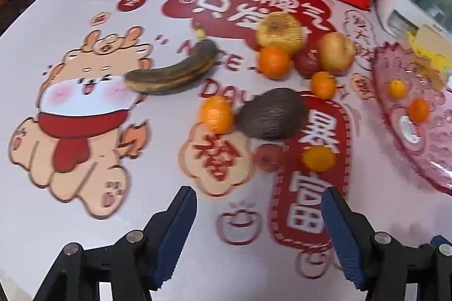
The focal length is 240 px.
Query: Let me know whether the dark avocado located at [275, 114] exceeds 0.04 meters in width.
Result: yes
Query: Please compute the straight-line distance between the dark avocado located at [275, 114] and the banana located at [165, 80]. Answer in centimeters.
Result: 13.2
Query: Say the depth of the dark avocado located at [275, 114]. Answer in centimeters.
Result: 24.4
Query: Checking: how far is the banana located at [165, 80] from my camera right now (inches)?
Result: 9.9
